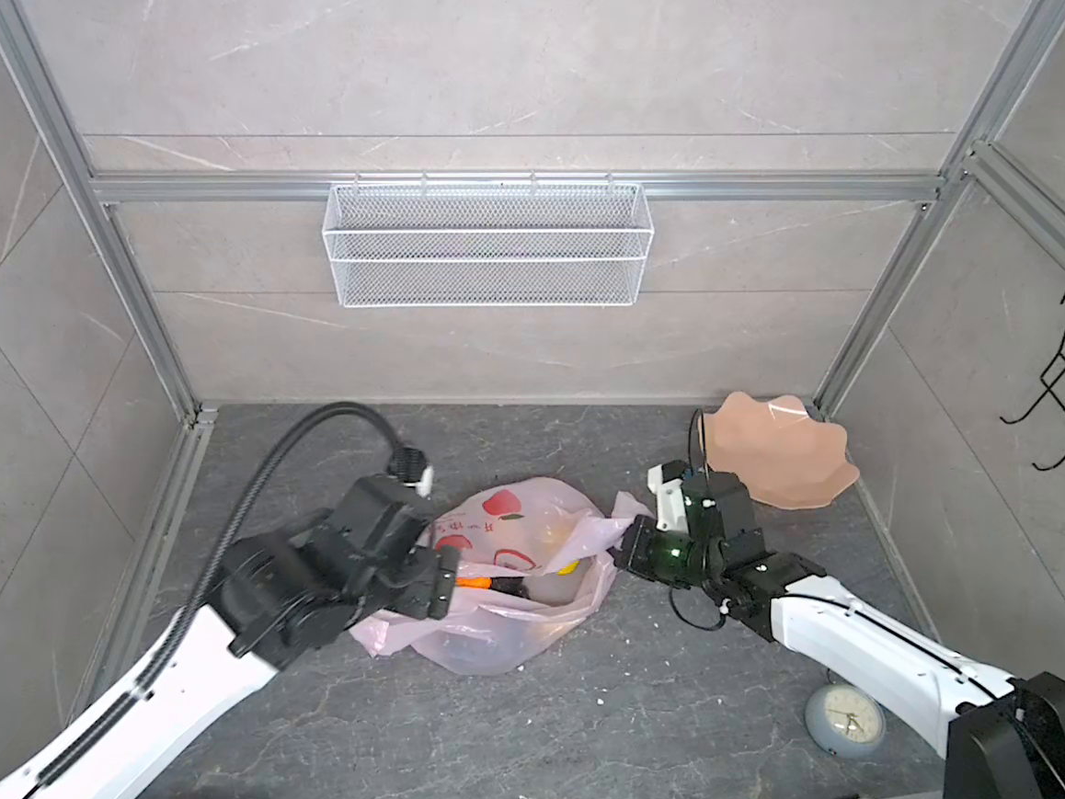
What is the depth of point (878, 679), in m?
0.517
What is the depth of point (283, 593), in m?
0.436
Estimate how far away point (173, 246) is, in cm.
101.8
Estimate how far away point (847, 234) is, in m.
1.013
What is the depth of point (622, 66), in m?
0.828
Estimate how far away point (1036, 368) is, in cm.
81.8
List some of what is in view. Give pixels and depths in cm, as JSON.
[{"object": "white wire mesh basket", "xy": [575, 256], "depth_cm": 95.1}]
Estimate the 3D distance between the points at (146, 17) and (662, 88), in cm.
62.5
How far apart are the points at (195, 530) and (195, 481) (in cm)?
10.8
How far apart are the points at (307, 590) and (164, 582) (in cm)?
67.9
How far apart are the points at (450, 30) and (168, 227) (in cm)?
49.5
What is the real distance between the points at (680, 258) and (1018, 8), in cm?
46.2
